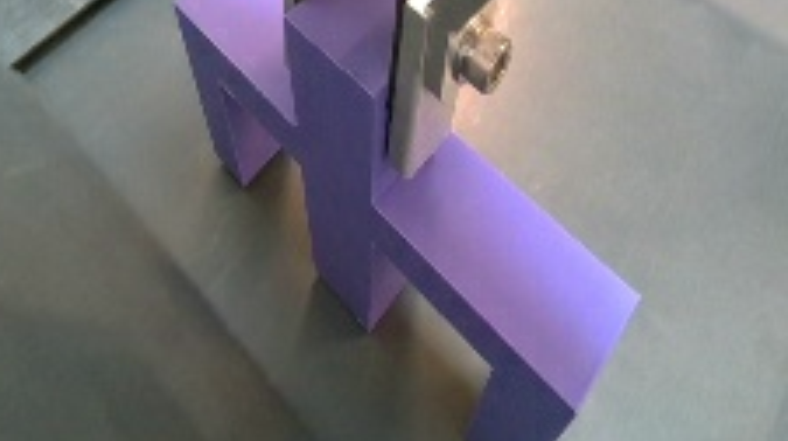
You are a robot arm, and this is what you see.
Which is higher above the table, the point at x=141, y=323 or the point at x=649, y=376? point at x=141, y=323
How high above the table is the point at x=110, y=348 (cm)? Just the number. 4.6
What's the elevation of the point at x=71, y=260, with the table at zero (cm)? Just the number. 4.0
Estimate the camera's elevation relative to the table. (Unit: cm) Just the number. 19.4
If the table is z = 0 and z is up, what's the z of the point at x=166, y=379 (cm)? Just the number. 3.8
